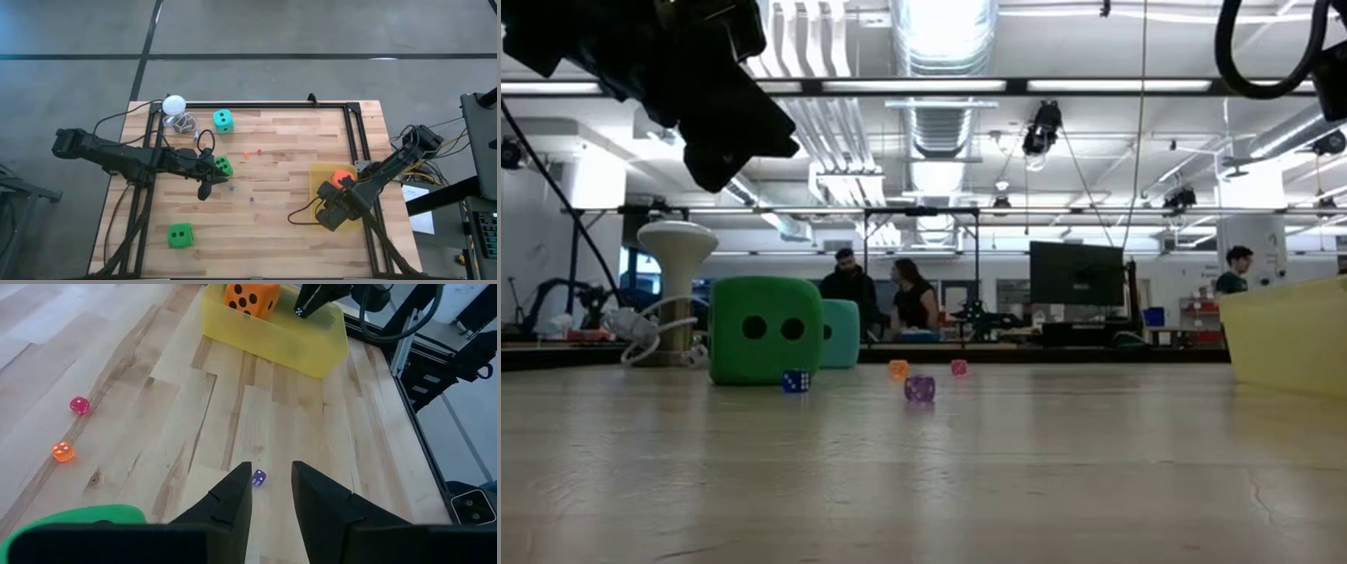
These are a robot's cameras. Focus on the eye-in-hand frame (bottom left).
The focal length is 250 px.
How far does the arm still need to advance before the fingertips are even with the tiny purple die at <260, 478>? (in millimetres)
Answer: 150 mm
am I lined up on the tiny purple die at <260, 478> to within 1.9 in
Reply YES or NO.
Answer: NO
